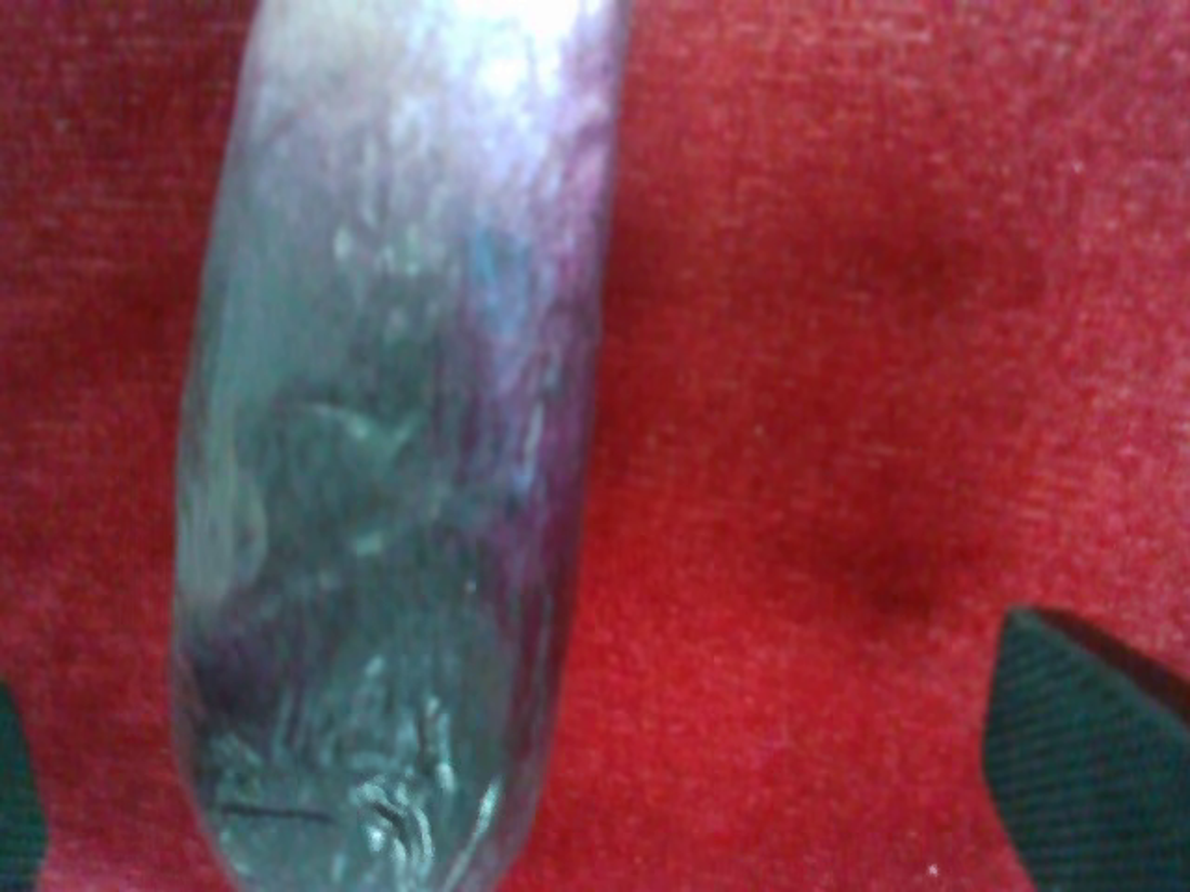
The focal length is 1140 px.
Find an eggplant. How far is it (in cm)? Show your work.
Location: (393, 448)
Edges: (181, 424), (583, 458)
Size in the image = sqrt((583 - 181)^2 + (458 - 424)^2) = 403 px
Physical size ≈ 4.0 cm
Distance = focal length * physical size / size in the image = 1140 * 4.0 / 403 = 11.3 cm
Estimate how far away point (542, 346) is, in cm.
10.7
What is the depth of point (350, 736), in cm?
11.6
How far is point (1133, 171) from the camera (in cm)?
12.4
